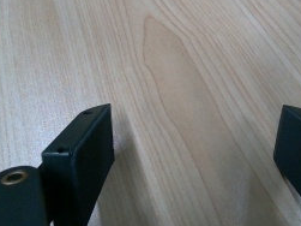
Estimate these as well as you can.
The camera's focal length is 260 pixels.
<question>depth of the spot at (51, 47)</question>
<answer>14.0 cm</answer>
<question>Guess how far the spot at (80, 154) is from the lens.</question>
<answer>6.8 cm</answer>
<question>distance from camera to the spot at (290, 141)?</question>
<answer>8.0 cm</answer>
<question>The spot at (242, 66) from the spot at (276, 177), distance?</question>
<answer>5.5 cm</answer>
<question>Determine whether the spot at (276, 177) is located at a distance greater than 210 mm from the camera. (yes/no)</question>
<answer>No</answer>
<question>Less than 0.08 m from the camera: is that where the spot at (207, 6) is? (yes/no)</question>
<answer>No</answer>
